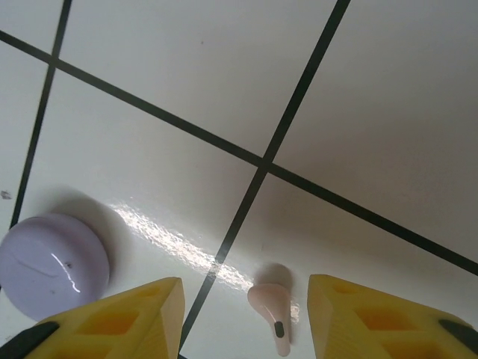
Give the pixel coordinates of the lilac disc case. If it isn't there, say 'missing'.

x=52, y=262

